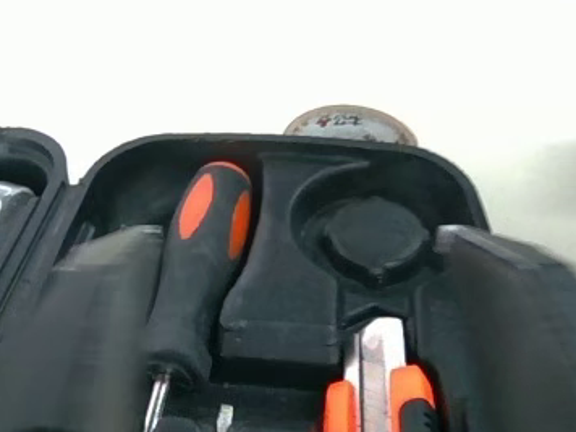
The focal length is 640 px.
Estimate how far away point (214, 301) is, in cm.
19.8
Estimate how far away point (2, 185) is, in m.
0.239
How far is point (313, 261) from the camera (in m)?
0.212
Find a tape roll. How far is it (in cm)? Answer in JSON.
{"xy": [351, 123], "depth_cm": 27.9}
